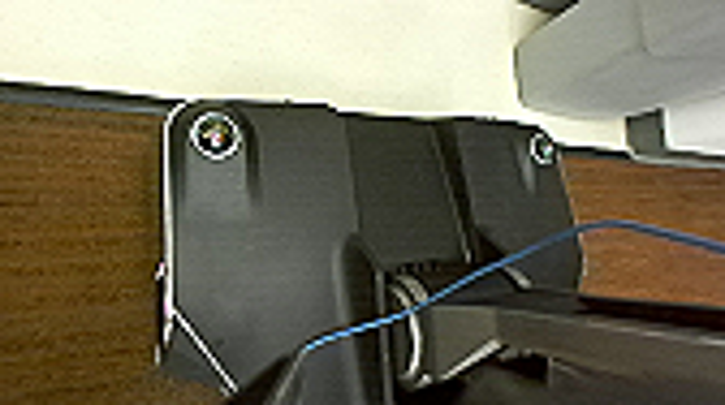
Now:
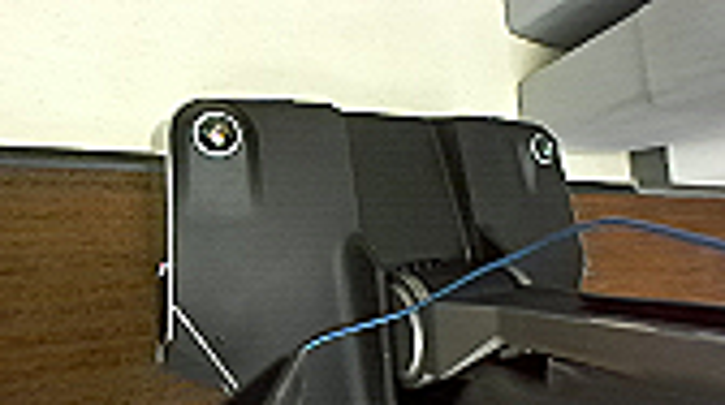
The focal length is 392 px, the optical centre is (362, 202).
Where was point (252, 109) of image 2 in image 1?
[251, 110]
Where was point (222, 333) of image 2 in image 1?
[221, 337]
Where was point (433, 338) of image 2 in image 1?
[433, 339]
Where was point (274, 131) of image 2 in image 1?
[273, 133]
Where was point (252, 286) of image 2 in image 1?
[251, 288]
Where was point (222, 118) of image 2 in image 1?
[221, 119]
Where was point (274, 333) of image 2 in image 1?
[273, 336]
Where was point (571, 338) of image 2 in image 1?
[570, 345]
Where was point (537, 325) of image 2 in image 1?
[536, 331]
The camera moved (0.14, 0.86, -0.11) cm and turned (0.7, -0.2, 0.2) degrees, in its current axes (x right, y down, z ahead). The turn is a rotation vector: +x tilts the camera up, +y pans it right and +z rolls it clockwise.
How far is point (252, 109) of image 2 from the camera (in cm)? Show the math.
Match in image 1: (251, 110)
Lens distortion: small
With the camera's turn undone = (251, 110) rotated by (-0.7, 0.2, -0.2) degrees = (252, 116)
Shift in y = 116 - 109 = 7 px, too small to triangulate
Depth by eye ~ 49.2 cm
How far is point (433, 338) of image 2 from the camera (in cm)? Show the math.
Match in image 1: (433, 339)
Lens distortion: small
With the camera's turn undone = (433, 339) rotated by (-0.7, 0.2, -0.2) degrees = (435, 344)
Shift in y = 344 - 338 = 6 px, too small to triangulate
Depth by eye ~ 40.3 cm
